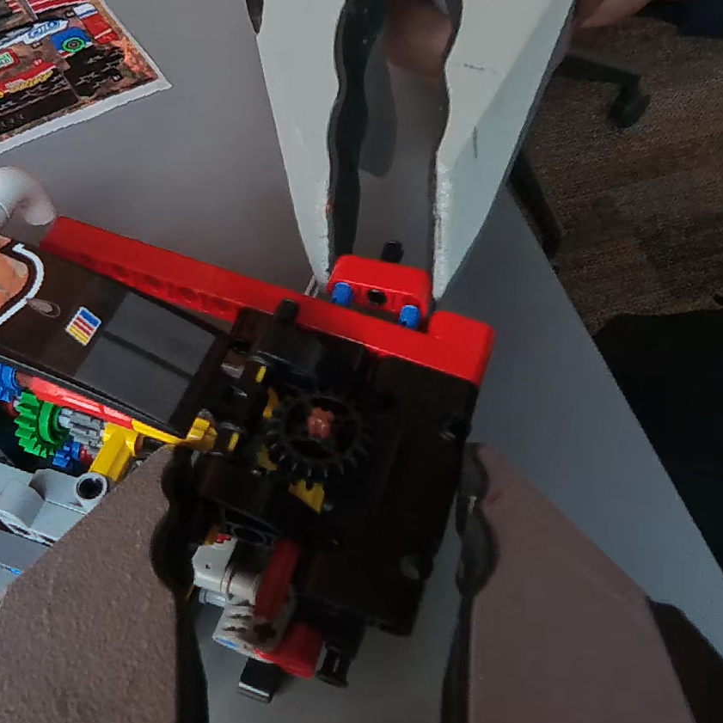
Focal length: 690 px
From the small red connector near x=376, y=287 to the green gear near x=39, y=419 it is 0.079 m.
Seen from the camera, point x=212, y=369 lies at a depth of 0.130 m.
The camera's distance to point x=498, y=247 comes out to 0.236 m.
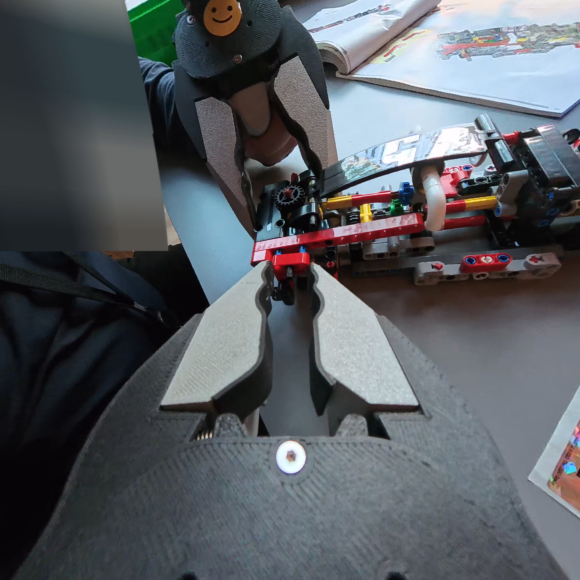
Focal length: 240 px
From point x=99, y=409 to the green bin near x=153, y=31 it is 0.698 m.
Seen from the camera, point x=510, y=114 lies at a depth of 0.218 m.
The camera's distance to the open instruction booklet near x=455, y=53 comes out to 0.283 m.
